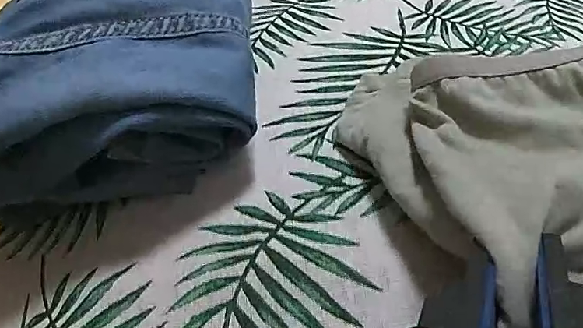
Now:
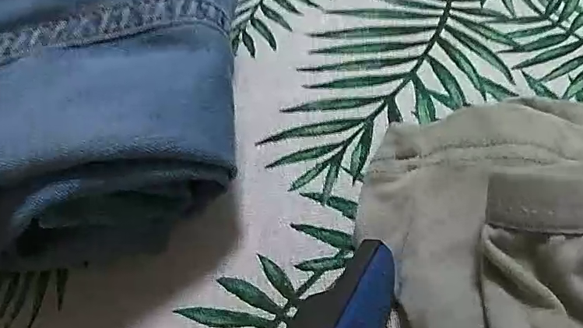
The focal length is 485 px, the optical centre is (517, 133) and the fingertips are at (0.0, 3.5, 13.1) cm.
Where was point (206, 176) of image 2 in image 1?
[238, 126]
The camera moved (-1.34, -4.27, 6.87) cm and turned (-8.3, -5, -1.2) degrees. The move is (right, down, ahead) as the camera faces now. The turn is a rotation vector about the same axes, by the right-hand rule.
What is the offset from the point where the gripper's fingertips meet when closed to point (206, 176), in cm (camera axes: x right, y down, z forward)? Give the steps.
Match in image 1: (238, 126)
Lens distortion: too large to triangulate
Estimated depth ≈ 11.2 cm
Right of the camera ≈ -8.5 cm
Down from the camera ≈ 1.2 cm
Offset = (right, down, depth) - fingertips = (-8.5, 1.2, 11.2) - (0.0, 3.5, 13.1) = (-8.5, -2.3, -1.9) cm
Would closing now pinch that exact spot? no
